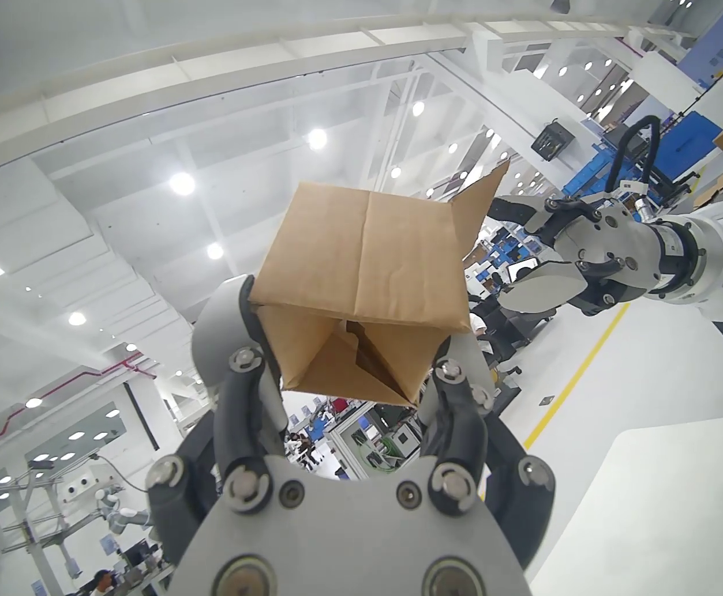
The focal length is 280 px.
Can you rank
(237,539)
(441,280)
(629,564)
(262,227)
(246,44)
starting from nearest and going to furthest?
(237,539)
(441,280)
(629,564)
(246,44)
(262,227)

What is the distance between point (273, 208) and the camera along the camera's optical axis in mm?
4540

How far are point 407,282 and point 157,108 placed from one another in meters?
2.482

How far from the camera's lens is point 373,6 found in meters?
2.992

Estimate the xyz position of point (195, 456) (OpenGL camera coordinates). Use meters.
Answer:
(-0.047, -0.045, -0.074)

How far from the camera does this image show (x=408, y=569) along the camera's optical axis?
0.050 meters

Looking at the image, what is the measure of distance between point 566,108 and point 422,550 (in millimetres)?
4201

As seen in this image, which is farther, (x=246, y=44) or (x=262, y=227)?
(x=262, y=227)

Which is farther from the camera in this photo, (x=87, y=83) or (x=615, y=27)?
(x=615, y=27)

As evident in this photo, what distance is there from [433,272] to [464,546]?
0.289 ft

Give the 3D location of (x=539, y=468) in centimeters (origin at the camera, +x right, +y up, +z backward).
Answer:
(5.0, -4.8, -7.4)

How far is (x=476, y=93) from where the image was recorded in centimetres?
318.4

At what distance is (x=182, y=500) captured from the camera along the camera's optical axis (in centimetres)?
6.3

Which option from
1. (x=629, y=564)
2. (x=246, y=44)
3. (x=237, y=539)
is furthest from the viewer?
(x=246, y=44)

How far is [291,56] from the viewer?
217.0 cm

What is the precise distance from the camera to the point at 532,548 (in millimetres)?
61

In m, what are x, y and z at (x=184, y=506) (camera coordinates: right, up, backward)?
(-0.043, -0.051, -0.062)

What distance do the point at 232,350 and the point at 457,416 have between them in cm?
7.3

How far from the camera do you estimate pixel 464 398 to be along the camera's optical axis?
0.281 ft

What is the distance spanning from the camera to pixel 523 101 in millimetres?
3016

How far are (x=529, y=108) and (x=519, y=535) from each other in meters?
4.113

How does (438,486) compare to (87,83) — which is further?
(87,83)

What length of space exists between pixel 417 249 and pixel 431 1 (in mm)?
4776
